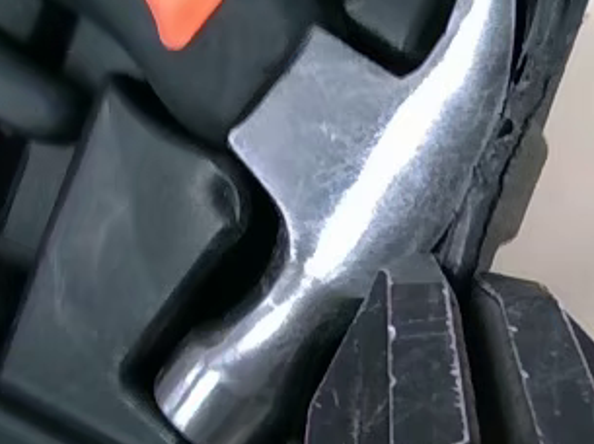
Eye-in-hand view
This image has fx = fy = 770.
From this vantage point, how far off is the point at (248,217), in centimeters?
About 11.4 centimeters.

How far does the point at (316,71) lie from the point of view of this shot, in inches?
Close to 4.3 inches.

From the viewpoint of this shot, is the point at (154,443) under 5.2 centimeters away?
no

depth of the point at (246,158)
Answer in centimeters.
It's roughly 11.2 centimeters from the lens.

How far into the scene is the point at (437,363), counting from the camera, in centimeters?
Looks like 7.3 centimeters.

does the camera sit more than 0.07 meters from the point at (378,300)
yes

